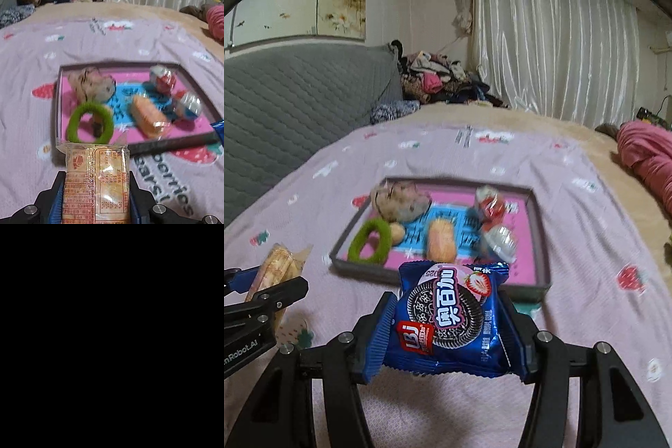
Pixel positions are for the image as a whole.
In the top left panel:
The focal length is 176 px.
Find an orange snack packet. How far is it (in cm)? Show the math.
Location: (149, 116)
Opposite edges: (137, 127), (157, 108)
Span in the image = sqrt((157 - 137)**2 + (127 - 108)**2) = 28 px
True span ~ 4.6 cm
Depth = focal length * true span / span in the image = 176 * 4.6 / 28 = 28.9 cm
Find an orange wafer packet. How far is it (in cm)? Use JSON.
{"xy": [96, 214], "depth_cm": 8.8}
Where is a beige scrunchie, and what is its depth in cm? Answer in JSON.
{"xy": [94, 84], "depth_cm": 31.4}
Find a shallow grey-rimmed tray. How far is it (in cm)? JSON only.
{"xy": [57, 112], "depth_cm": 28.4}
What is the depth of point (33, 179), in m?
0.228
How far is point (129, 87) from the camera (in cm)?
36.7
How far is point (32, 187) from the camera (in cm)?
22.0
